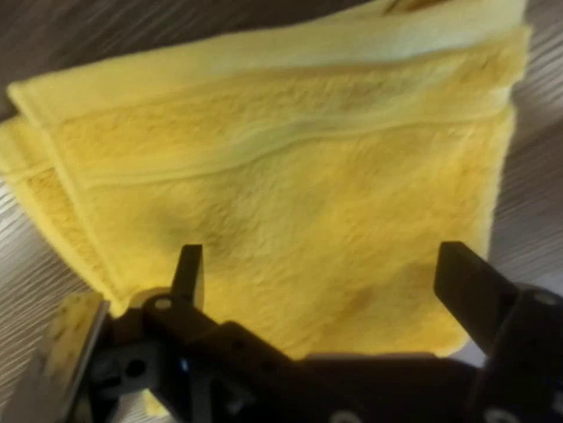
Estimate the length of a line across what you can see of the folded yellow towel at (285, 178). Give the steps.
True size ~ 17.9 cm
Edge pixels: (3, 178), (501, 178)
Size in pixels = 501 - 3 = 498 px
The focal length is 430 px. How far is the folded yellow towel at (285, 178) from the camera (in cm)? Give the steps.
Distance from the camera = focal length * true size / size in pixels = 430 * 17.9 / 498 = 15.5 cm
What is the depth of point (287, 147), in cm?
14.9
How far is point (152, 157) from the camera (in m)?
0.15
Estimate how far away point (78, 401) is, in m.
0.09
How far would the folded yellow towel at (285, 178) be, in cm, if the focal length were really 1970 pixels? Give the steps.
Distance from the camera = focal length * true size / size in pixels = 1970 * 17.9 / 498 = 70.8 cm
